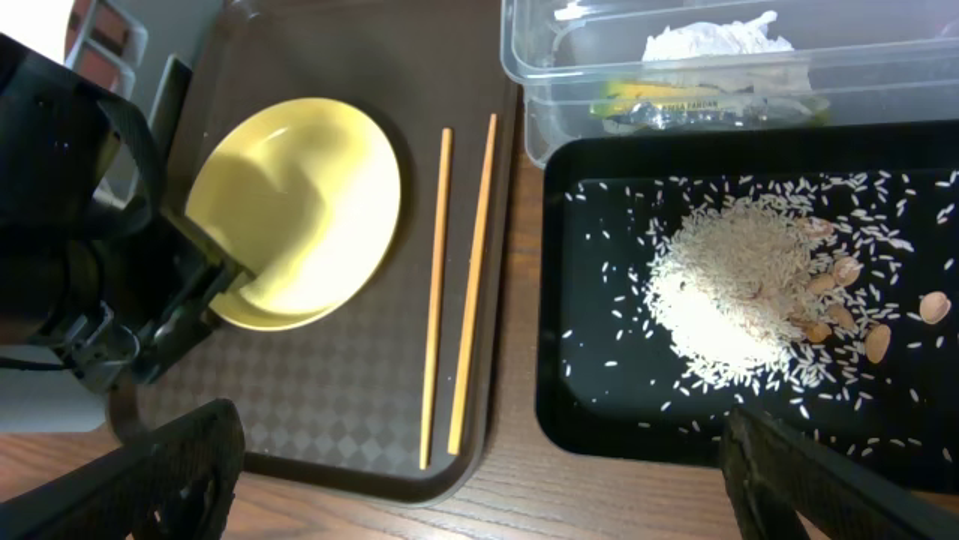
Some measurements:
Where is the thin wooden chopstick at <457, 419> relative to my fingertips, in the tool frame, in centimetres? The TCP reaches the thin wooden chopstick at <457, 419> after a tool-frame translation of 1.2 centimeters to the left, 14.5 centimeters down and 17.0 centimeters forward.
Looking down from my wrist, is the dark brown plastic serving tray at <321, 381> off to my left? yes
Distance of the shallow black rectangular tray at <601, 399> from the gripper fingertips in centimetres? Estimated at 22.2 centimeters.
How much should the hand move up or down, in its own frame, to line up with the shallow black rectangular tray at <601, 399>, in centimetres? For the arm to point straight at the shallow black rectangular tray at <601, 399>, its up/down shift in gripper coordinates is 12.6 centimeters down.
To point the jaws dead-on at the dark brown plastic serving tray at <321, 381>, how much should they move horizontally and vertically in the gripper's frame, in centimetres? Move the gripper 11.1 centimeters to the left and 14.6 centimeters down.
